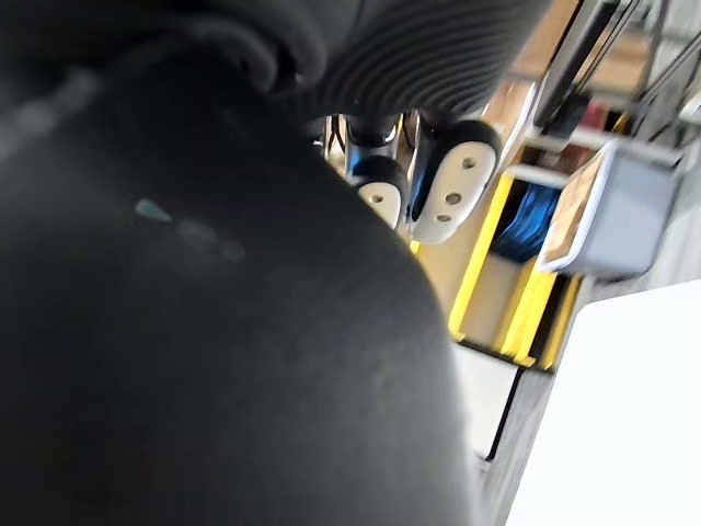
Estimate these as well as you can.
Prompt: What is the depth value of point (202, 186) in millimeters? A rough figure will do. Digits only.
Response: 49

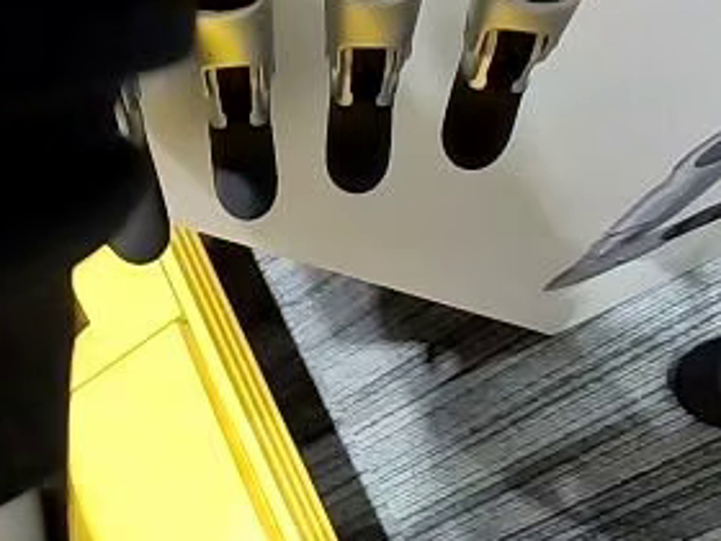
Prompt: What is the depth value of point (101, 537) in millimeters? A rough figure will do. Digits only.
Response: 471

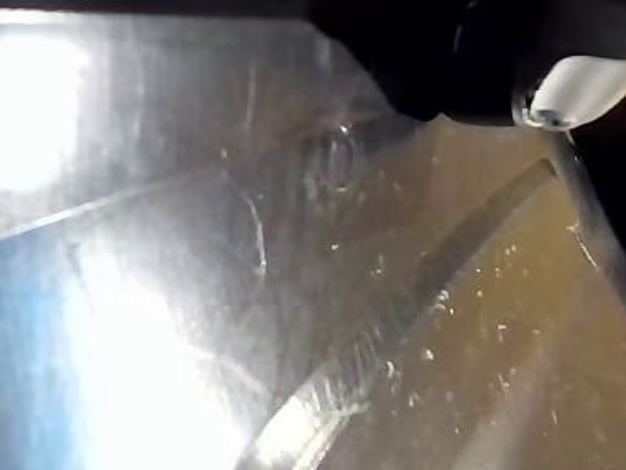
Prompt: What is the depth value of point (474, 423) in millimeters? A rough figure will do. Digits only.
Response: 128

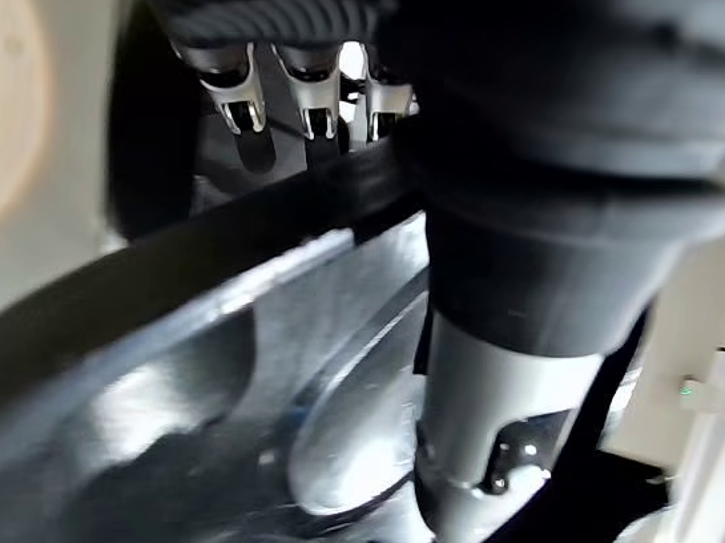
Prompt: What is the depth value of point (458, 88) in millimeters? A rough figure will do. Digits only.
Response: 56

